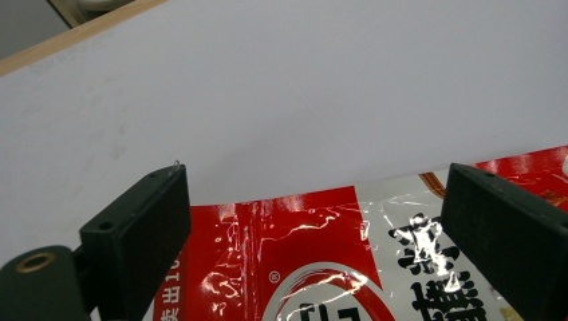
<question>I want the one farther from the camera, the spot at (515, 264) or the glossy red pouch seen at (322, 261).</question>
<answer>the glossy red pouch seen at (322, 261)</answer>
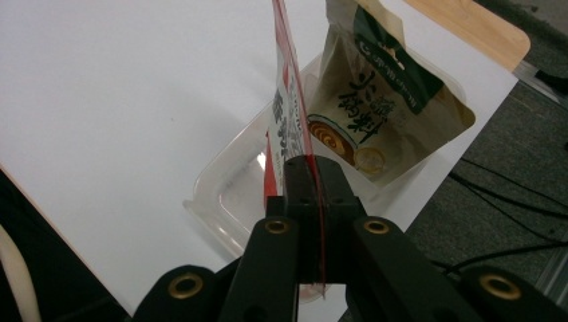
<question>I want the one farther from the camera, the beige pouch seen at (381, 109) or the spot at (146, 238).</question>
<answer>the spot at (146, 238)</answer>
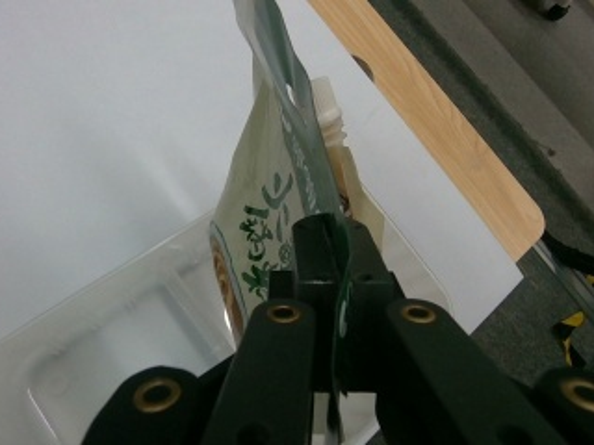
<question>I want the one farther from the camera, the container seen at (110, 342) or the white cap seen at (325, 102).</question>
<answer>the container</answer>
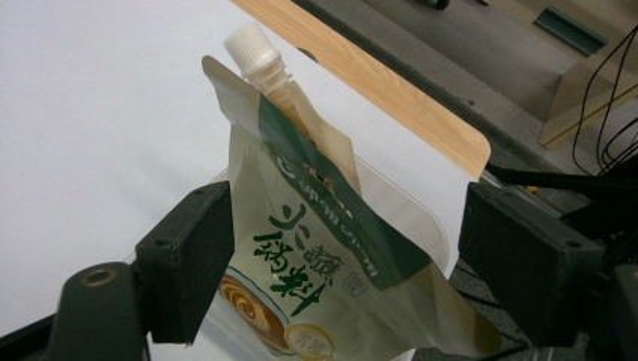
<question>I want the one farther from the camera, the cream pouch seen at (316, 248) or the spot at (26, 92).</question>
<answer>the spot at (26, 92)</answer>
